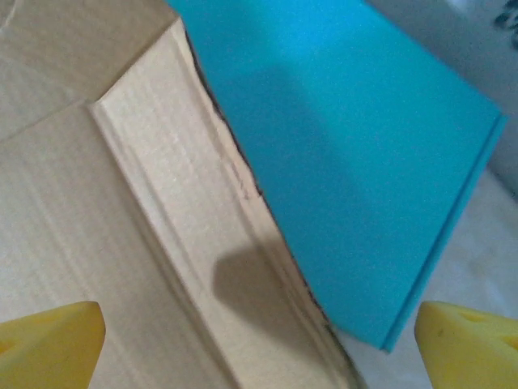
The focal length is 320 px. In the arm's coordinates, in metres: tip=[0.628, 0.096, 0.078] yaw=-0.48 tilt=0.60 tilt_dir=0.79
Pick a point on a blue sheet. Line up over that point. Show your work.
Blue sheet: at (347, 163)
Spot straight below the gripper: (244, 299)
Offset right in the image ≈ 0.043 m
Offset up in the image ≈ 0.055 m
Image right, in the arm's axes = (cos(yaw), sin(yaw)) = (cos(-0.48), sin(-0.48)) = (0.887, -0.462)
Image up, in the arm's axes = (-sin(yaw), cos(yaw)) = (0.462, 0.887)
Move = offset right × image right + offset up × image up = 0.043 × (0.887, -0.462) + 0.055 × (0.462, 0.887) = (0.064, 0.029) m
Goal = tip + move = (0.628, 0.096) + (0.064, 0.029) = (0.692, 0.125) m
Length of the move = √(0.064² + 0.029²) = 0.070 m
Lined up to begin with (within 0.02 m)? 0.070 ≥ 0.02, so no
